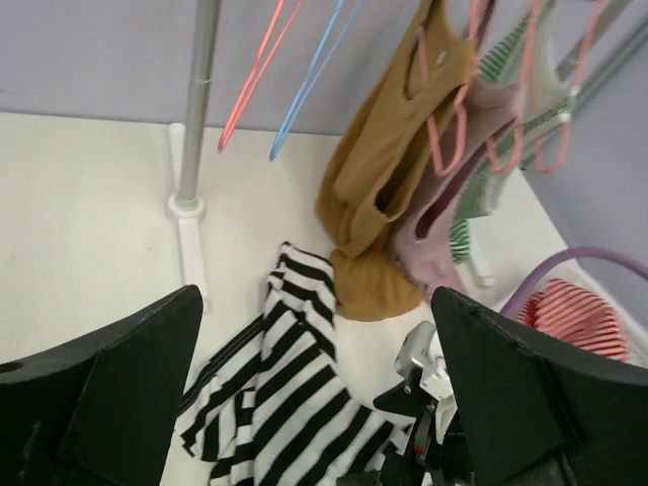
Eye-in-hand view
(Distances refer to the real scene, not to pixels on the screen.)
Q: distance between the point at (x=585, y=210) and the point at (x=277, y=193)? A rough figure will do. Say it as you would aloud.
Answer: Twenty-nine inches
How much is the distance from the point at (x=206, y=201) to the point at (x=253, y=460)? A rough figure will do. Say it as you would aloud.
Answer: Sixteen inches
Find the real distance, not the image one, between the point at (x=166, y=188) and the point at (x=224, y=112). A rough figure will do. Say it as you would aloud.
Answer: Eight inches
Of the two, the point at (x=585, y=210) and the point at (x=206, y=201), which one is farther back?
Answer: The point at (x=585, y=210)
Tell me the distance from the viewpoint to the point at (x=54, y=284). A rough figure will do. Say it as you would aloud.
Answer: Twenty inches
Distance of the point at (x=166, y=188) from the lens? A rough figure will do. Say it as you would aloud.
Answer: Twenty-six inches
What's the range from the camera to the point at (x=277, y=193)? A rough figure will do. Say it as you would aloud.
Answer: Twenty-eight inches
